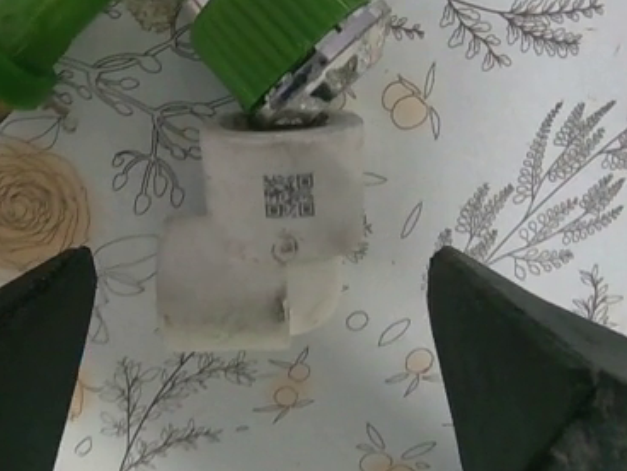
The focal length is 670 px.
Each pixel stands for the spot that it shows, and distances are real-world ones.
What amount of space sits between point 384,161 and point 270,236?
4.9 centimetres

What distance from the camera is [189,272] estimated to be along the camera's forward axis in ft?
0.492

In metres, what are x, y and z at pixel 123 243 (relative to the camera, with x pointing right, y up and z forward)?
(-0.052, -0.002, 0.180)

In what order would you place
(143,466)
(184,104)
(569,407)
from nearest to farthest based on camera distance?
(569,407)
(184,104)
(143,466)

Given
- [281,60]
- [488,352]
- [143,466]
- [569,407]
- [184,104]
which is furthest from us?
[143,466]

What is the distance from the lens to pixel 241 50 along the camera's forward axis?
0.133 metres

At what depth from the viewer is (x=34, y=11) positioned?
137mm

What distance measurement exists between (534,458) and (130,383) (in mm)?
133

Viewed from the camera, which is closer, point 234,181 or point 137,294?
point 234,181

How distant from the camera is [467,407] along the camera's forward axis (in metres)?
0.122

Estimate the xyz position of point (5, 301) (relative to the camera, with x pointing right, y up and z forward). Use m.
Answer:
(-0.050, -0.011, 0.106)

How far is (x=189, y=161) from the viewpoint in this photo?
17.4 cm

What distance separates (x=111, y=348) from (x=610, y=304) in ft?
0.471

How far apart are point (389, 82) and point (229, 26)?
0.177 feet

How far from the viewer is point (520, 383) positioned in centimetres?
9.6

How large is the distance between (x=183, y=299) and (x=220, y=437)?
70 millimetres

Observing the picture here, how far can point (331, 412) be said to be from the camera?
204 mm

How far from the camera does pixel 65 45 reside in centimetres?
14.6

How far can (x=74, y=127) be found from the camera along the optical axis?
0.552 ft

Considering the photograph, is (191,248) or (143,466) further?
(143,466)

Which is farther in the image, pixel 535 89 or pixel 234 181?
pixel 535 89

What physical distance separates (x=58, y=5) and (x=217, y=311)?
7.6 centimetres

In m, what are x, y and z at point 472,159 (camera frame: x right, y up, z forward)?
(0.042, 0.020, 0.180)
